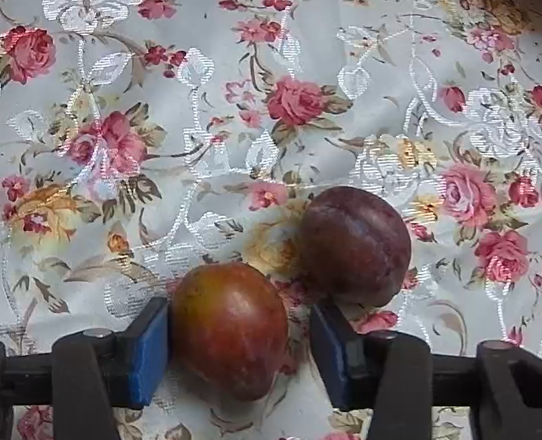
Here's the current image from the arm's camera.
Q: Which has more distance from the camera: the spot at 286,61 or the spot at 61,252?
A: The spot at 286,61.
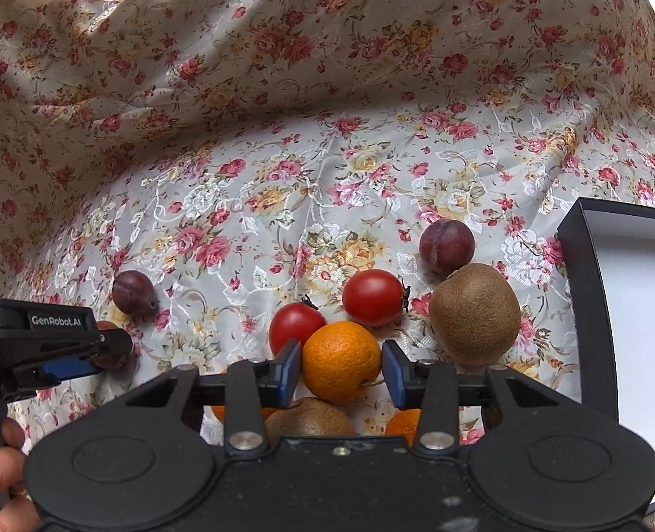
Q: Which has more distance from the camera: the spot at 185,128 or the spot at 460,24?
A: The spot at 185,128.
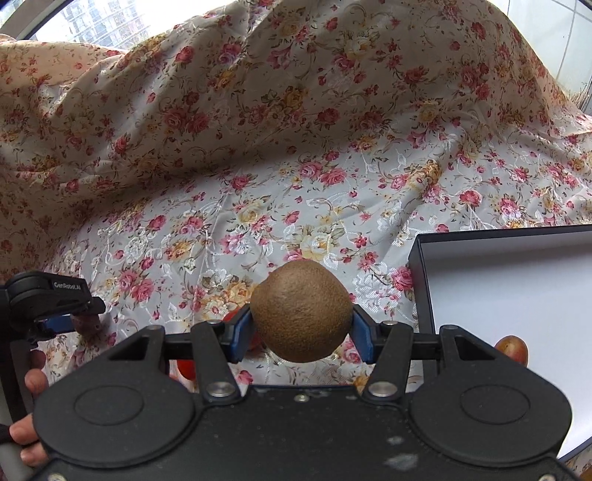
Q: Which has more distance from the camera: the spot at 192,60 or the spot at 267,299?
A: The spot at 192,60.
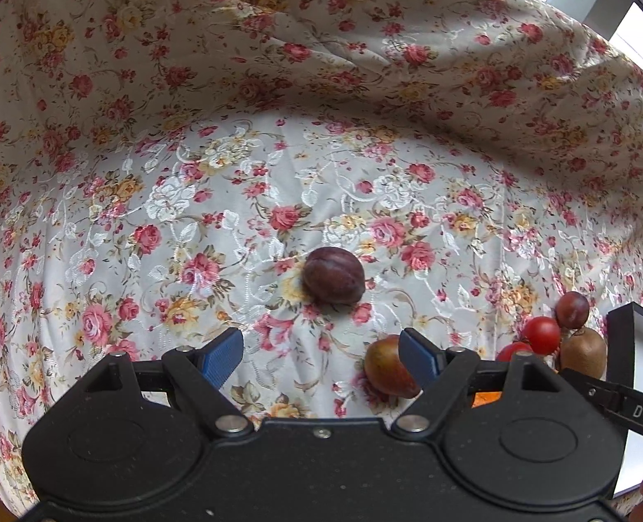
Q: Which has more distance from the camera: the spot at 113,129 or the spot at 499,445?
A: The spot at 113,129.
